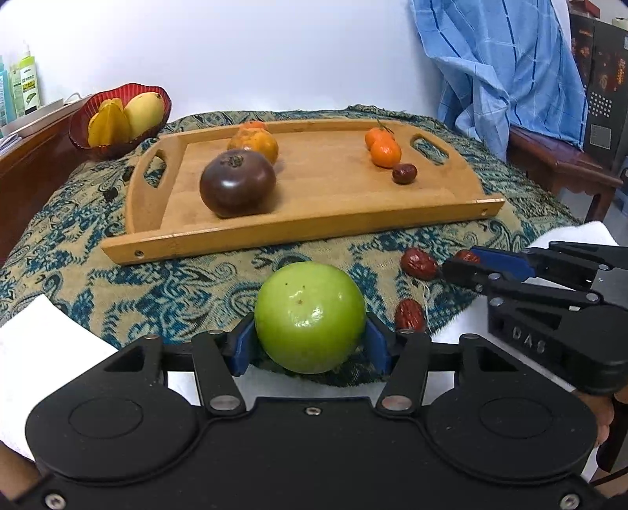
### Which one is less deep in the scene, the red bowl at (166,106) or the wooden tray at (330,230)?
The wooden tray is closer to the camera.

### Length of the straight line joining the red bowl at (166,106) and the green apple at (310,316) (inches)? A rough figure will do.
It comes to 21 inches.

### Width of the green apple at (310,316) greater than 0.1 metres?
No.

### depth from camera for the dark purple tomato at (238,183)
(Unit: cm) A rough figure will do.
It's 22 centimetres away.

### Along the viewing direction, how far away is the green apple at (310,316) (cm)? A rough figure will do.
Looks like 12 centimetres.

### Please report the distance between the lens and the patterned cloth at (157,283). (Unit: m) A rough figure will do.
It's 0.20 metres away.

